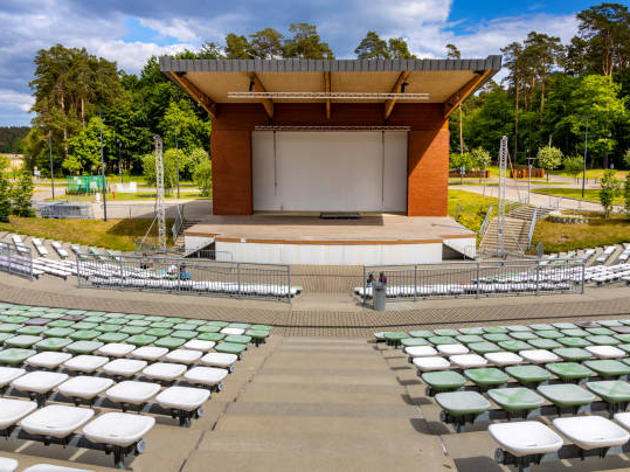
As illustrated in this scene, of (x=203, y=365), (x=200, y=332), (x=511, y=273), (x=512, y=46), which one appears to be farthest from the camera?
(x=512, y=46)

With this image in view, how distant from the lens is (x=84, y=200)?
41.5 metres

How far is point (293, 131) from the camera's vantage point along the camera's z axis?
88.5 ft

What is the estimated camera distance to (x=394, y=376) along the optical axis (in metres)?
7.03

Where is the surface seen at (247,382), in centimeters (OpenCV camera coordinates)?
(-103, 223, 672)

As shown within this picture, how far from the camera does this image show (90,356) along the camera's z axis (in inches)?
250

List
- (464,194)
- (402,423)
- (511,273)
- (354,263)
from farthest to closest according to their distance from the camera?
(464,194)
(354,263)
(511,273)
(402,423)

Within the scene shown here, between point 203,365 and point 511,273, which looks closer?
point 203,365

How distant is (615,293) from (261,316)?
33.1 feet

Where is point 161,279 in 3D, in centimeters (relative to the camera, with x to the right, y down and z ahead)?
(-488, 140, 1413)

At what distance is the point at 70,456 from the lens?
4.34 m

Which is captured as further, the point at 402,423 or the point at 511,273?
the point at 511,273

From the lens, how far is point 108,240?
29008 millimetres

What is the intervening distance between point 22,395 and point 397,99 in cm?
2251

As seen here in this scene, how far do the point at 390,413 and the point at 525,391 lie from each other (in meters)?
1.59

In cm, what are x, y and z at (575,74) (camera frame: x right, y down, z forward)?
(4080, -2533, 6810)

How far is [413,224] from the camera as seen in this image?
24174 mm

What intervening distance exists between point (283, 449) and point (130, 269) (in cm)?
1307

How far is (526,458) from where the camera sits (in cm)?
401

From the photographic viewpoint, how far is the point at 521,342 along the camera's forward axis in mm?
7210

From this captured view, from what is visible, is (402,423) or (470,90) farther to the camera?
(470,90)

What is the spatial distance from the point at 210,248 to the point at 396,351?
15.3 meters

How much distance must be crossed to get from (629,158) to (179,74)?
43.0 meters
